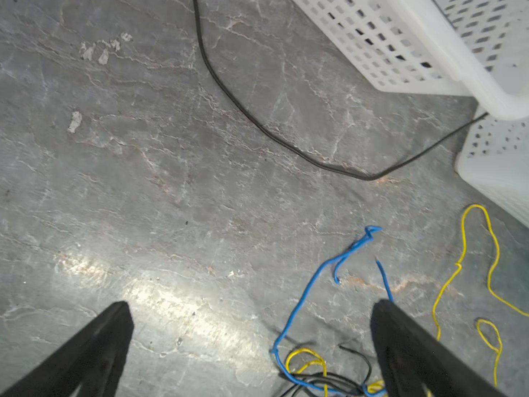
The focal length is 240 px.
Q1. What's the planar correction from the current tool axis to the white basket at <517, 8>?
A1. right: 20.6 centimetres / up: 11.2 centimetres

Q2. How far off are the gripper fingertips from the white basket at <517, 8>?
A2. 27.9 centimetres

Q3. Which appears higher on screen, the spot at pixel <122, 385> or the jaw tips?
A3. the jaw tips

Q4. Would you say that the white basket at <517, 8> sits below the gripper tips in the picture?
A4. no

